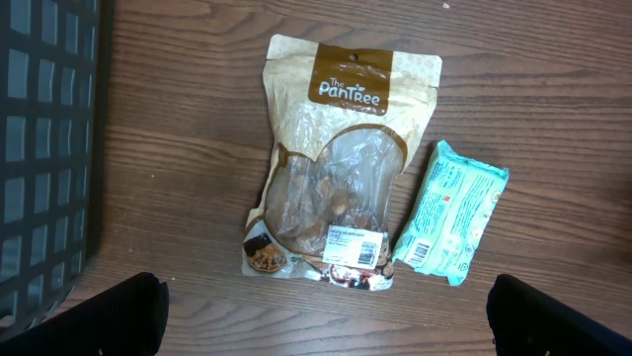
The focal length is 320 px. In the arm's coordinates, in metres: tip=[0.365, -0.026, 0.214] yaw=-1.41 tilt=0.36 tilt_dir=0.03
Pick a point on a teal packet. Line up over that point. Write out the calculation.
Teal packet: pixel (464, 183)
Going straight down, the gripper lands at: (307, 195)
Gap right in the picture ≈ 0.143 m
Gap up in the picture ≈ 0.011 m
Picture right, in the arm's axes = (cos(yaw), sin(yaw)) = (cos(-1.41), sin(-1.41)) = (0.160, -0.987)
Picture up, in the arm's axes = (-sin(yaw), cos(yaw)) = (0.987, 0.160)
Move = gap right × picture right + gap up × picture up = 0.143 × (0.160, -0.987) + 0.011 × (0.987, 0.160) = (0.034, -0.139) m
Target = tip + move = (0.365, -0.026) + (0.034, -0.139) = (0.399, -0.165) m
Length of the move = √(0.034² + (-0.139)²) = 0.143 m
Lined up to begin with (within 0.02 m)? 0.143 ≥ 0.02, so no
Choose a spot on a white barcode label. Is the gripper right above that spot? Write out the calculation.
White barcode label: pixel (418, 253)
Going straight down, the gripper lands at: (307, 195)
Gap right in the picture ≈ 0.104 m
Gap up in the picture ≈ -0.056 m
Picture right, in the arm's axes = (cos(yaw), sin(yaw)) = (cos(-1.41), sin(-1.41)) = (0.160, -0.987)
Picture up, in the arm's axes = (-sin(yaw), cos(yaw)) = (0.987, 0.160)
Move = gap right × picture right + gap up × picture up = 0.104 × (0.160, -0.987) + (-0.056) × (0.987, 0.160) = (-0.039, -0.112) m
Target = tip + move = (0.365, -0.026) + (-0.039, -0.112) = (0.326, -0.138) m
Length of the move = √((-0.039)² + (-0.112)²) = 0.119 m
Lined up (within 0.02 m)? 0.119 ≥ 0.02, so no
